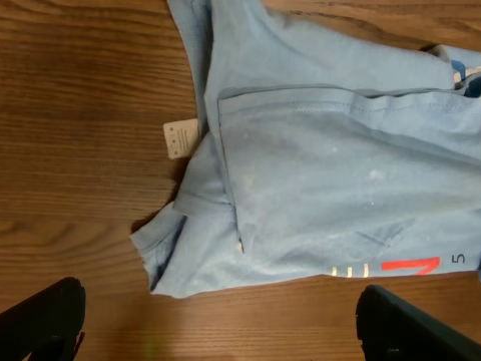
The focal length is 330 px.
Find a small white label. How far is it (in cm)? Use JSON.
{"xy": [180, 137], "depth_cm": 22.6}
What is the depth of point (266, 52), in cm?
20.5
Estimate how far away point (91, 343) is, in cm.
31.5
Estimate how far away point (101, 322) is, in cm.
30.2
